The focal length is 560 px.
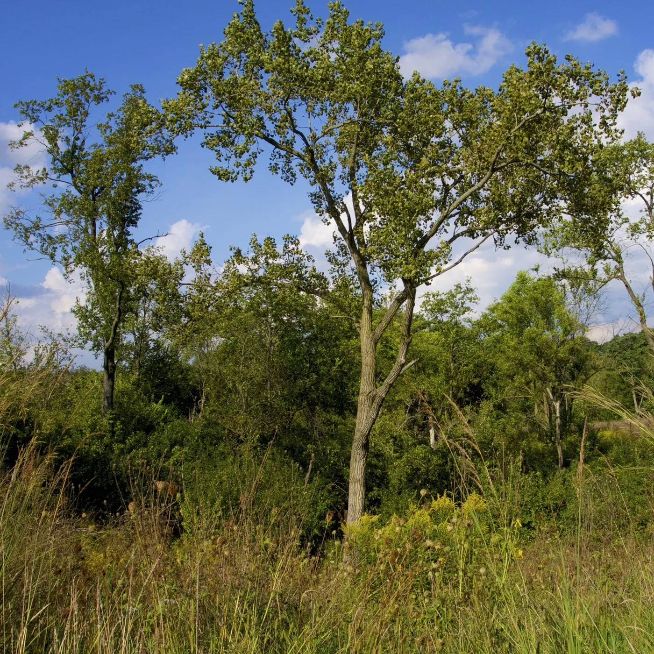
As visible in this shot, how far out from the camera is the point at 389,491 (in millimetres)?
19391

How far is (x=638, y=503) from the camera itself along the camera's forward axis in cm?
1363

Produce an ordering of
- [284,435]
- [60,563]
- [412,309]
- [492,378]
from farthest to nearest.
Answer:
[492,378], [284,435], [412,309], [60,563]

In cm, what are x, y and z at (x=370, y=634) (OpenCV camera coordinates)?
(21, 150, 276)

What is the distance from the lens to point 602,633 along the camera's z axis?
2.47 m

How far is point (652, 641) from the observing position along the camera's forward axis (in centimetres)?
236

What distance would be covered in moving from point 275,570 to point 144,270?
33.6ft

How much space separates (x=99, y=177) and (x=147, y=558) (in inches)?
726

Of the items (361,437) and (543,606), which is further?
(361,437)

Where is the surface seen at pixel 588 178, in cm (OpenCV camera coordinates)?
(548, -311, 1184)

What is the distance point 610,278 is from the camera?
22188 millimetres

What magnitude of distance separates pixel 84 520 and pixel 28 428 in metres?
9.63

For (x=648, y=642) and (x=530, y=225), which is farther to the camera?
(x=530, y=225)

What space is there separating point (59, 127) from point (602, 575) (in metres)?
20.7

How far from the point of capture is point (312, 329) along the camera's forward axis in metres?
22.7

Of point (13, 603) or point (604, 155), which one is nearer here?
point (13, 603)

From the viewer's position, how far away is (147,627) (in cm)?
248

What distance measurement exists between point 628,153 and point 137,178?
714 inches

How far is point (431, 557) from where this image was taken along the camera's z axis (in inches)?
189

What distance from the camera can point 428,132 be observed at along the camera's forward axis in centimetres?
1226

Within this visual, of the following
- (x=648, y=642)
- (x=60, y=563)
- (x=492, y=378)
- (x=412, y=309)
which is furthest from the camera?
(x=492, y=378)

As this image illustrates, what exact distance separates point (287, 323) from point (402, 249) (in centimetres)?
1142

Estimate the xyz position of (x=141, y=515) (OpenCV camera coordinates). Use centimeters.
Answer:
(-108, 110, 329)
